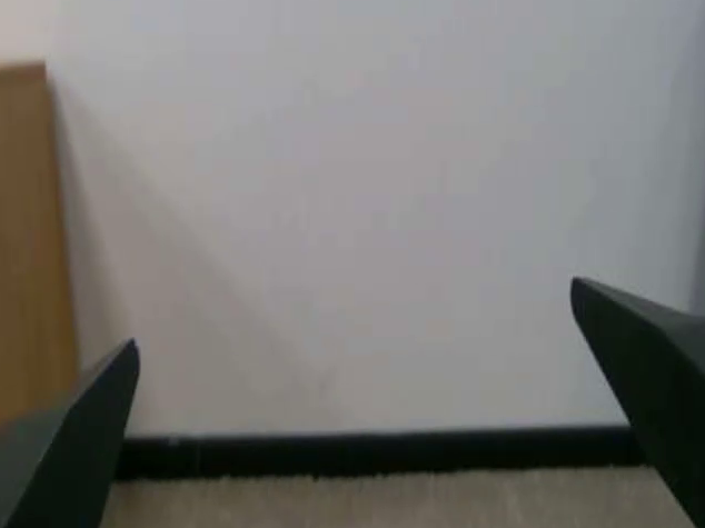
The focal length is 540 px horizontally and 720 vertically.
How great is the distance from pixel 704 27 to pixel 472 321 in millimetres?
390

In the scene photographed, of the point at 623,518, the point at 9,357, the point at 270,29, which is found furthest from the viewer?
the point at 623,518

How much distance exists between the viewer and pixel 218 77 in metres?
0.642

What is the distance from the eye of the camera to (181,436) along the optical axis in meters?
0.756

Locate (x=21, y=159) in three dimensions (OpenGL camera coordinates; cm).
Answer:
(-36.0, 8.5, -56.2)

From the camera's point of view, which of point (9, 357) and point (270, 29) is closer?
point (9, 357)

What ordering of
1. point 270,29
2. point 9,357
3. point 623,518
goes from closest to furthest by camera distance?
point 9,357, point 270,29, point 623,518

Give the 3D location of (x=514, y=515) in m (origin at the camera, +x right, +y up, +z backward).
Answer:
(0.216, -0.252, -0.744)

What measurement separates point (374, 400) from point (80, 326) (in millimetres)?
407

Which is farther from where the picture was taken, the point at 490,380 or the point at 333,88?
the point at 490,380

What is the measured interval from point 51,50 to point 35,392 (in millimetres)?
304

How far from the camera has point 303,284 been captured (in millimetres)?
714

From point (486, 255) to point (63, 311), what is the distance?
1.804ft

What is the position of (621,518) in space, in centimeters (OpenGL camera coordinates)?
(35.7, -25.4, -74.6)

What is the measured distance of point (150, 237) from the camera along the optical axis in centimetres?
68.3

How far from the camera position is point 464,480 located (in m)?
0.790

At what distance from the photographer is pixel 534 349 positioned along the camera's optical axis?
76.2cm

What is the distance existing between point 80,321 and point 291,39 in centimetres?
39.6

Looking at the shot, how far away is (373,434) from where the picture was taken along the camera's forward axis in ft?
2.548

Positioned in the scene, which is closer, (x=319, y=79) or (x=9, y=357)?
(x=9, y=357)

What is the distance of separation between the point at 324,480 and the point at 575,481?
0.359 metres

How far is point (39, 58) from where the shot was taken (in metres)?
0.620

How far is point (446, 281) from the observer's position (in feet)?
2.387
